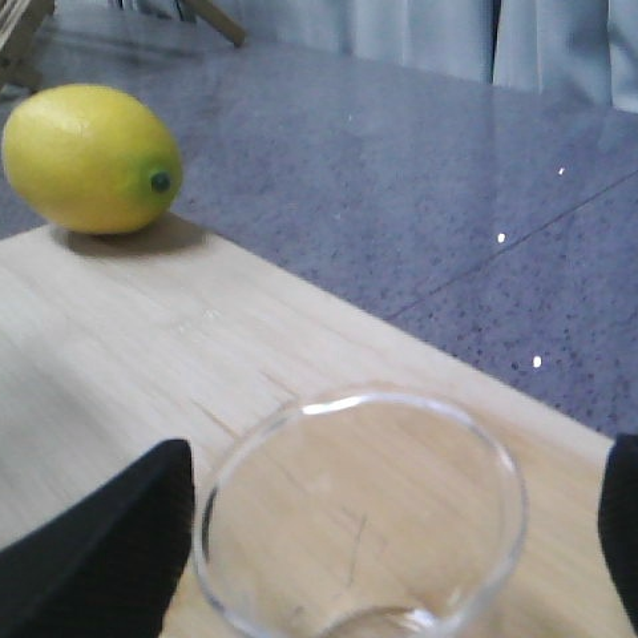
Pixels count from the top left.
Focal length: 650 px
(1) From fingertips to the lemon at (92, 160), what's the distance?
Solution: Close to 21.7 centimeters.
